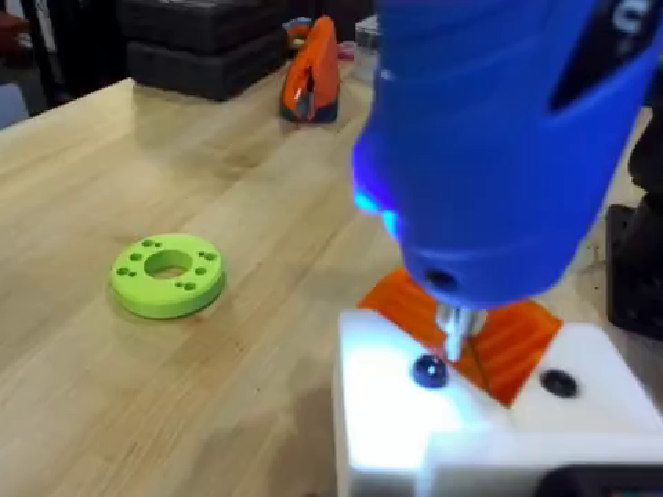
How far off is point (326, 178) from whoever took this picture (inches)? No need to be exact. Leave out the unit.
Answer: 23
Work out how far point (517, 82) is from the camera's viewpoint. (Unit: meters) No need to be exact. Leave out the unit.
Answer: 0.08
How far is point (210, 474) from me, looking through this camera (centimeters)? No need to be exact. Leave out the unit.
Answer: 29
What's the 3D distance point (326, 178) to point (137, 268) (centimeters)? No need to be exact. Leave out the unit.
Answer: 25
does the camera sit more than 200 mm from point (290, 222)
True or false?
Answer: True.
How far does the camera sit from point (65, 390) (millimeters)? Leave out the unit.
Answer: 324
